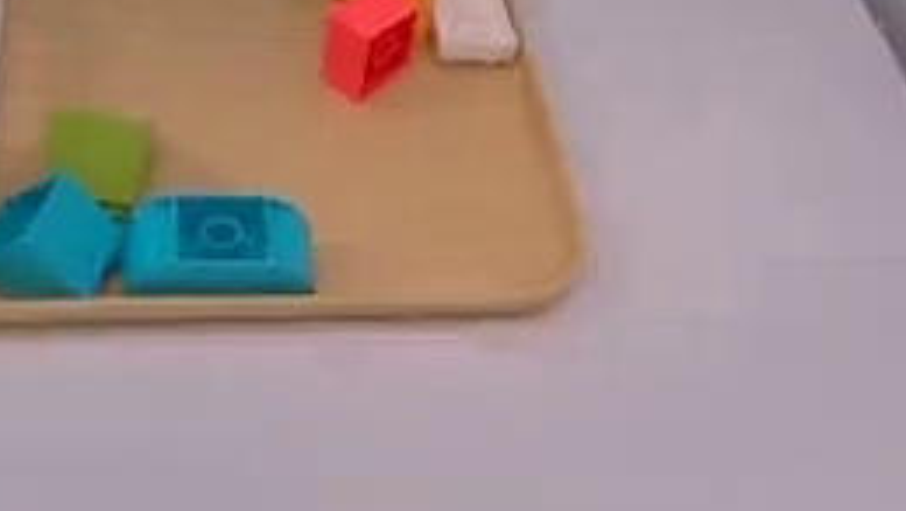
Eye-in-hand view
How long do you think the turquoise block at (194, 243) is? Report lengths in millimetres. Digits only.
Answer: 59
